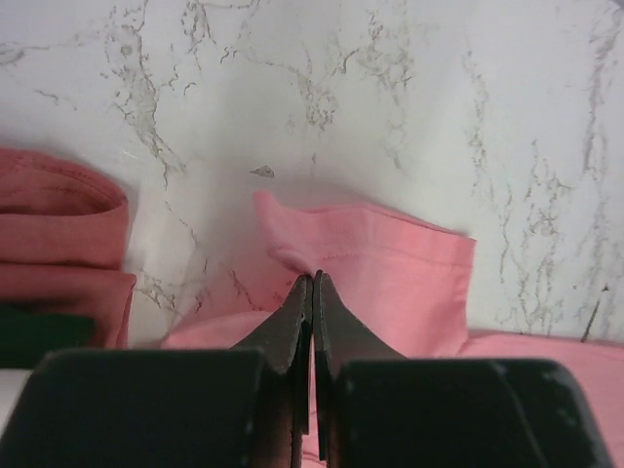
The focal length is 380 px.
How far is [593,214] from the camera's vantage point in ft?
0.92

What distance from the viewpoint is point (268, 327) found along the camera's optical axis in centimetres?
9.2

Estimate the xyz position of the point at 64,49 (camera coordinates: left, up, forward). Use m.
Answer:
(0.102, 0.075, 0.153)

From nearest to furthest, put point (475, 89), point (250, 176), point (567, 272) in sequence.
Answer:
point (250, 176) → point (475, 89) → point (567, 272)

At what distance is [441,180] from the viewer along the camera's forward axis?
0.23 metres

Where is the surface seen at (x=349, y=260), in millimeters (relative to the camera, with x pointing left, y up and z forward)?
(-18, -14, 218)

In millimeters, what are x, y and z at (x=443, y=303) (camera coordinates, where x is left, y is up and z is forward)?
(-82, -44, 250)

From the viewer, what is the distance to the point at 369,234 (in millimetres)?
218

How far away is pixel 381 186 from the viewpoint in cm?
21.6

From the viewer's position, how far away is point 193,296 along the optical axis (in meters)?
0.20

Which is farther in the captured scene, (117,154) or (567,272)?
(567,272)

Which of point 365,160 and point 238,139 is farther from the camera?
point 365,160

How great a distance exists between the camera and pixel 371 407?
0.102 ft

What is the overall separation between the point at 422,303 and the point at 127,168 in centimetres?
18.5

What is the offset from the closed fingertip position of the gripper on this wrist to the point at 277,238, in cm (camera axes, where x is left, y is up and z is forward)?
(1.9, 1.7, 4.5)

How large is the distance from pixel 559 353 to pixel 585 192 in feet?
0.42

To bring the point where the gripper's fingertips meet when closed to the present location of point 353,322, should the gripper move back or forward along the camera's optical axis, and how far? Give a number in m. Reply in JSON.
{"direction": "back", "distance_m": 0.054}

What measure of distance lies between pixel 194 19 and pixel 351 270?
14.7 centimetres

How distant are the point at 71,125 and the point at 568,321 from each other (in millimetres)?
355

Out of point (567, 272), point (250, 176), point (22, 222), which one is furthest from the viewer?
point (567, 272)

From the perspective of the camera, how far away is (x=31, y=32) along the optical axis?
0.15 meters

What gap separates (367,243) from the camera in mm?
219

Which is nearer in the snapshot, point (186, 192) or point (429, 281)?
point (186, 192)

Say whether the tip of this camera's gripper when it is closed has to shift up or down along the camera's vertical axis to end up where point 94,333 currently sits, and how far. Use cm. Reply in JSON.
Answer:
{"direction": "down", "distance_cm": 2.3}

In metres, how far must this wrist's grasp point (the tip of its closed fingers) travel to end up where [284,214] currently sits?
0.06

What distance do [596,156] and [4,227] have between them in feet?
1.13

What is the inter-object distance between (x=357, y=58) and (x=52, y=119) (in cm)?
14.2
